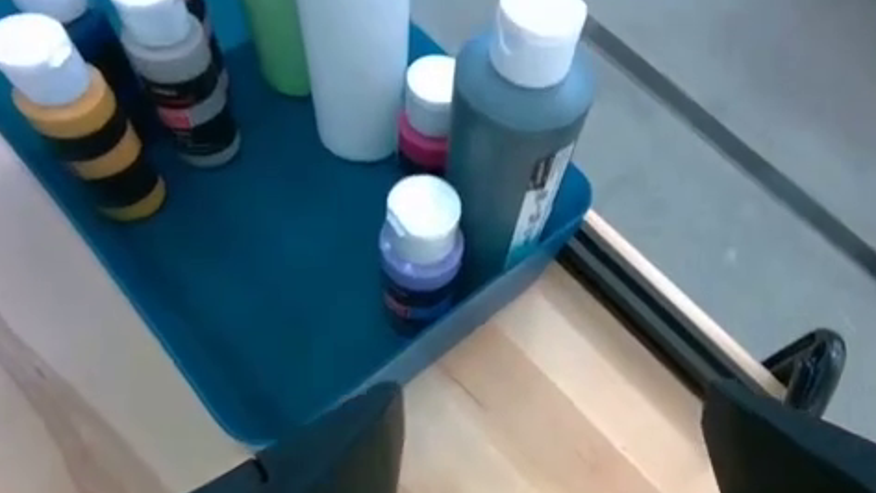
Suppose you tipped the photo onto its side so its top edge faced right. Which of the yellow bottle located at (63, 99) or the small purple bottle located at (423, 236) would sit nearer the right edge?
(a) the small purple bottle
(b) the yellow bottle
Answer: (b) the yellow bottle
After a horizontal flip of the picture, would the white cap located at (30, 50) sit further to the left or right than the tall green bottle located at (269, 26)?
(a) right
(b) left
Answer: (a) right
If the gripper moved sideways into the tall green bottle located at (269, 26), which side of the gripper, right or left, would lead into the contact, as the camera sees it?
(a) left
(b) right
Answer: (a) left
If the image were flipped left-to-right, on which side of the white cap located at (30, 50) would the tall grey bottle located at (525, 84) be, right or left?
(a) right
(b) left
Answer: (b) left
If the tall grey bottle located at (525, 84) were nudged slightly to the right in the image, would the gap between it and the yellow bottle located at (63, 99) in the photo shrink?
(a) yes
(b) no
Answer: (b) no
